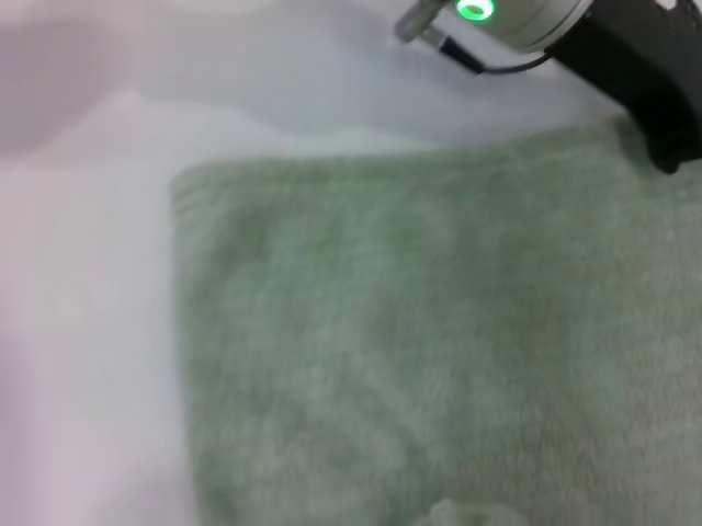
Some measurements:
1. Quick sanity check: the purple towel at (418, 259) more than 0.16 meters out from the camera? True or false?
Not in this picture.
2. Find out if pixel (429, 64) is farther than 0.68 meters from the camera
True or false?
False.
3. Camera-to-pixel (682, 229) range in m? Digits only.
0.324
